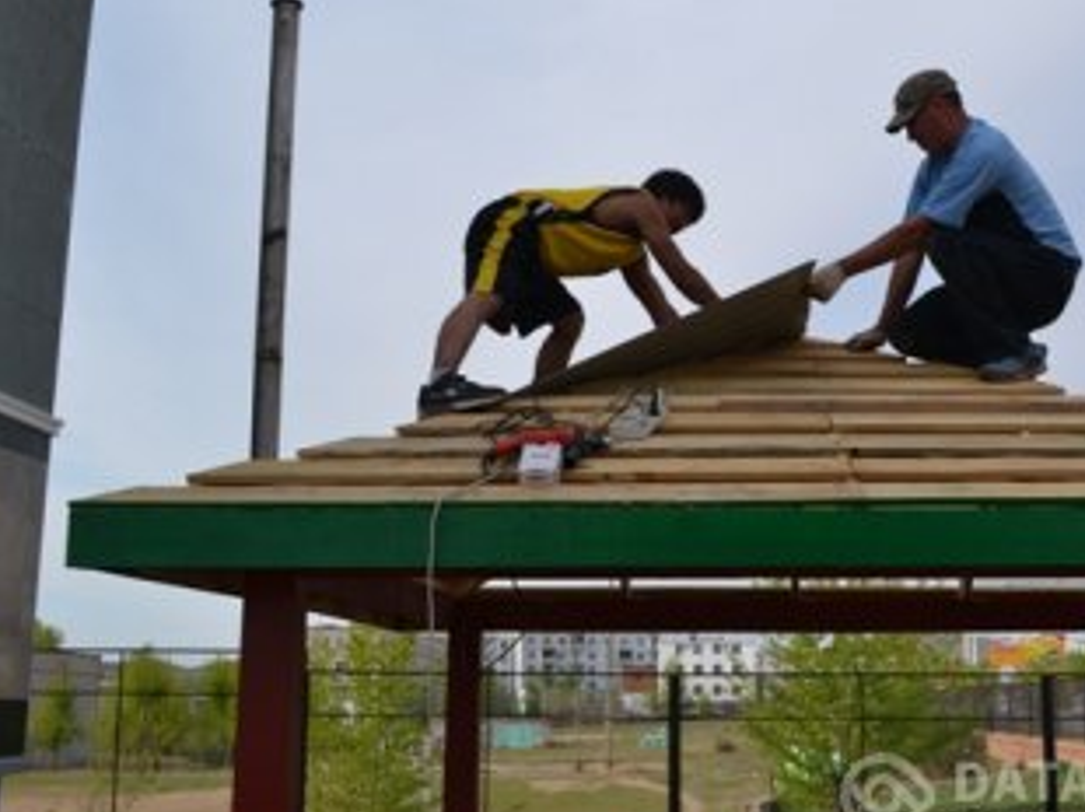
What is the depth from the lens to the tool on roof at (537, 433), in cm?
423.4
